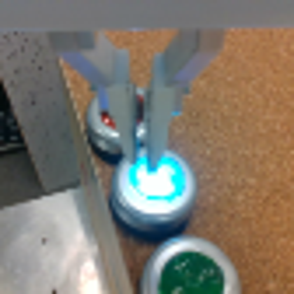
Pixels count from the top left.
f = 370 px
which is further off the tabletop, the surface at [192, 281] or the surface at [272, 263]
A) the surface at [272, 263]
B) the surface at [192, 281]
B

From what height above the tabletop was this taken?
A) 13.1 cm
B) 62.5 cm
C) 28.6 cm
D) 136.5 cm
C

